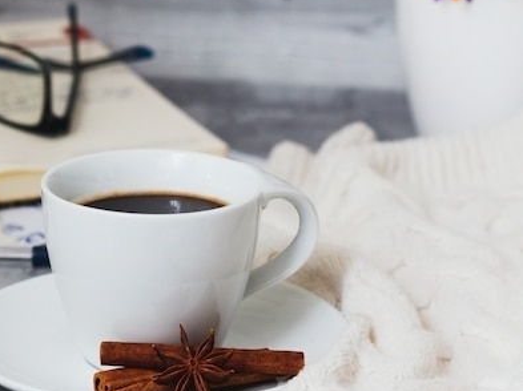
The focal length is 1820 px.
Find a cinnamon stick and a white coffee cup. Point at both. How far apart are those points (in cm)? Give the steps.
Cinnamon stick: at (228, 363), depth ≈ 67.9 cm
White coffee cup: at (161, 248), depth ≈ 67.5 cm
Gap in the image plane ≈ 5.0 cm
Depth gap = 67.9 − 67.5 = 0.4 cm
Straight-line distance = √(gap in the image plane² + depth gap²) = √(5.0² + 0.4²) = 5.0 cm
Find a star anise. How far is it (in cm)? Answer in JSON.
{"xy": [193, 367], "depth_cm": 67.4}
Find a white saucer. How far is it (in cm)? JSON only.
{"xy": [65, 378], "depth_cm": 69.5}
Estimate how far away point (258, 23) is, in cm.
125.1
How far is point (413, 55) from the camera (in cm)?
100.1
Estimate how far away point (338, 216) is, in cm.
87.2
